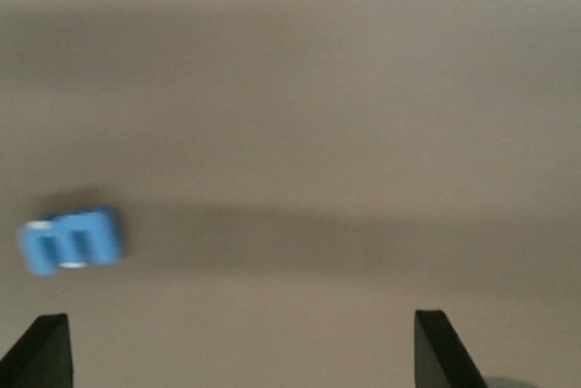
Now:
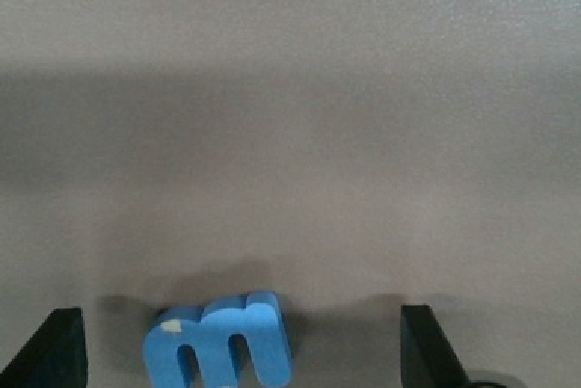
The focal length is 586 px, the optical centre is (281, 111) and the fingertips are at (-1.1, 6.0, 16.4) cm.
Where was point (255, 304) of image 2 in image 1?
[93, 212]
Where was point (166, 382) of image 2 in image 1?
[34, 259]
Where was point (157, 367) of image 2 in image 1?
[26, 249]
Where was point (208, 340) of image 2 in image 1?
[61, 233]
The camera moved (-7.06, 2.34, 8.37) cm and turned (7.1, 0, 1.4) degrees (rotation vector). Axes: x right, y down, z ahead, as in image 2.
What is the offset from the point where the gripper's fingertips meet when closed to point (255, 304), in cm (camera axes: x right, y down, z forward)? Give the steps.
Match in image 1: (93, 212)
Lens distortion: small
Without the rotation = (93, 212) rotated by (-7.1, 0, -1.4) degrees = (91, 294)
Disparity in x = 91 - 255 = -164 px
Pixels from centre = 91 - 281 = -190 px
Depth = (focal length * move right - pixels from centre * move ahead) / disparity = (586 * (-7.06) - (-190) * 8.37) / (-164) = (-4137.16 - (-1590.3)) / (-164) = -2546.86 / (-164) = 15.5 cm
Right of the camera = (x - centre x) * depth / focal length = (255 - 281) * 15.5 / 586 = -0.7 cm
Down from the camera = (y - centre y) * depth / focal length = (304 - 111) * 15.5 / 586 = 5.1 cm
Offset = (right, down, depth) - fingertips = (-0.7, 5.1, 15.5) - (-1.1, 6.0, 16.4) = (0.4, -0.9, -0.9) cm
Between the fingers? yes
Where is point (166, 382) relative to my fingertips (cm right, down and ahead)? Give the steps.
Match in image 1: (34, 259)
Lens distortion: small
Without the rotation = (34, 259) rotated by (-7.1, 0, -1.4) degrees = (29, 346)
Disparity in x = 29 - 166 = -137 px
Pixels from centre = 29 - 281 = -252 px
Depth = (focal length * move right - pixels from centre * move ahead) / disparity = (586 * (-7.06) - (-252) * 8.37) / (-137) = (-4137.16 - (-2109.24)) / (-137) = -2027.92 / (-137) = 14.8 cm
Right of the camera = (x - centre x) * depth / focal length = (166 - 281) * 14.8 / 586 = -2.9 cm
Down from the camera = (y - centre y) * depth / focal length = (382 - 111) * 14.8 / 586 = 6.8 cm
Offset = (right, down, depth) - fingertips = (-2.9, 6.8, 14.8) - (-1.1, 6.0, 16.4) = (-1.8, 0.8, -1.6) cm
Between the fingers? yes
